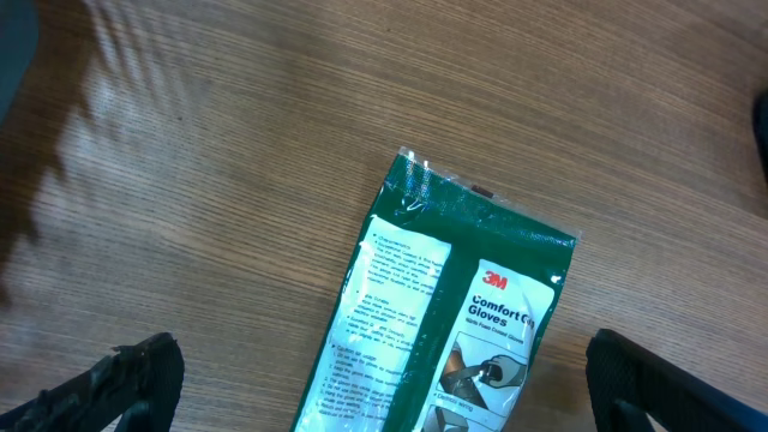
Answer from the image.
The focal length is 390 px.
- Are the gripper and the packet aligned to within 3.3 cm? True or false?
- false
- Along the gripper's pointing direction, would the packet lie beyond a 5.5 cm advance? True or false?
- true
